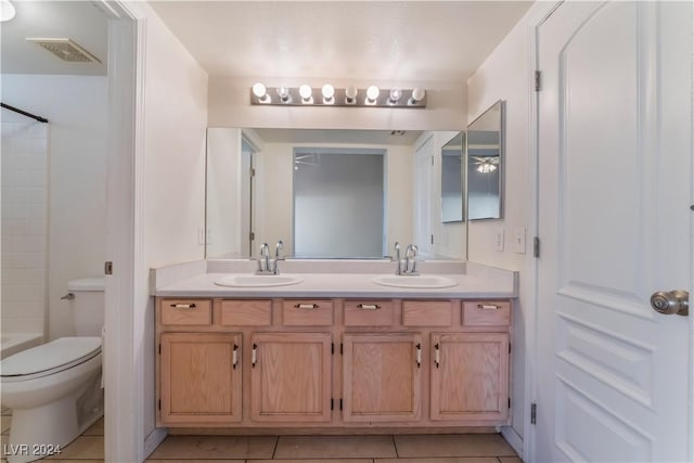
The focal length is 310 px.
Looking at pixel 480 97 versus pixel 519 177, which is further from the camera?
pixel 480 97

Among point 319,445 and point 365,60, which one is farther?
point 365,60

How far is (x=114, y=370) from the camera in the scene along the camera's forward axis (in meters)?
1.40

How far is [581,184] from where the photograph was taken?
3.83 ft

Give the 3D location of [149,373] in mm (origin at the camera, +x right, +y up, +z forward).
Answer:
(-966, -694, 1518)

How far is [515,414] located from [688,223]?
119 centimetres

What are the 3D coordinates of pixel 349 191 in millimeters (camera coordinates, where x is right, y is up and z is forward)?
(19, 280, 2168)

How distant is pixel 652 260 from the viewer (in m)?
0.91

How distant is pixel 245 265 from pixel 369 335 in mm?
1015

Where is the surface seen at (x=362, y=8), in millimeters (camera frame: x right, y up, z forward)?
(73, 1044, 1452)

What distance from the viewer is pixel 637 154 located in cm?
95

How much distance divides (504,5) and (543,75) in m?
0.39

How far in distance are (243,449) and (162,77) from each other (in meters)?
1.93

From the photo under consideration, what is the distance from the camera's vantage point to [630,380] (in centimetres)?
98

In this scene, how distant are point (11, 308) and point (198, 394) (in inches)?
67.2

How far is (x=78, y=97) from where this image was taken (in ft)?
7.16

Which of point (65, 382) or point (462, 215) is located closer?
point (65, 382)

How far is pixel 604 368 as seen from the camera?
1.07m

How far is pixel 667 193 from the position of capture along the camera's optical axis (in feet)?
2.87

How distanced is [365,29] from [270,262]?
4.76ft

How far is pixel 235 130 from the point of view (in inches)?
84.0
